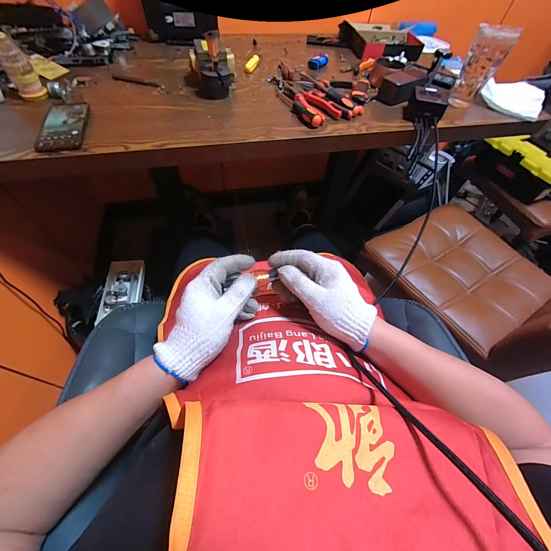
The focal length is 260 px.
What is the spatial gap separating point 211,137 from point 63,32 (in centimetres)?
55.5

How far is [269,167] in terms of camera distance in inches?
47.53

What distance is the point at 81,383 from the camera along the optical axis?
0.406 metres

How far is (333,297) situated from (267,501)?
202 mm

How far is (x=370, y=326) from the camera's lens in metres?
0.310

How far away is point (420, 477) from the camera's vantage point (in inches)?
7.23

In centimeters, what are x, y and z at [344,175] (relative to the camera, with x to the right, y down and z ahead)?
(28.6, -41.2, 108.6)

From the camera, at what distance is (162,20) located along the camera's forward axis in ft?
2.412

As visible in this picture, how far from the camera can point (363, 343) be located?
312mm

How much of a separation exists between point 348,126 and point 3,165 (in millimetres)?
804

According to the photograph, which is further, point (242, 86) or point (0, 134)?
point (242, 86)

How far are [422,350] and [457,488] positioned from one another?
157 mm

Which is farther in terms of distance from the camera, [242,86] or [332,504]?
[242,86]

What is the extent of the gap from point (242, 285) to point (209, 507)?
212 mm

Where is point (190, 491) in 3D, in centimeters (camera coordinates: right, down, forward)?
(-4.8, 12.3, 15.0)

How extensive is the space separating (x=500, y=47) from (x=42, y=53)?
106.0 centimetres

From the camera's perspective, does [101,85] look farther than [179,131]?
Yes

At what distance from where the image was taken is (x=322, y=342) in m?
0.327

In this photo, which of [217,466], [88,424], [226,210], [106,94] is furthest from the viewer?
[226,210]

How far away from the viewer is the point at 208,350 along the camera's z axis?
11.77 inches

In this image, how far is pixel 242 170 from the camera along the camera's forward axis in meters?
1.234

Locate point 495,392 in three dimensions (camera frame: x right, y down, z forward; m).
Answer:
(0.251, 0.134, 0.301)

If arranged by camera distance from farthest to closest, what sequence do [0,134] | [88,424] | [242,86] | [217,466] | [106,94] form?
[242,86] → [106,94] → [0,134] → [88,424] → [217,466]
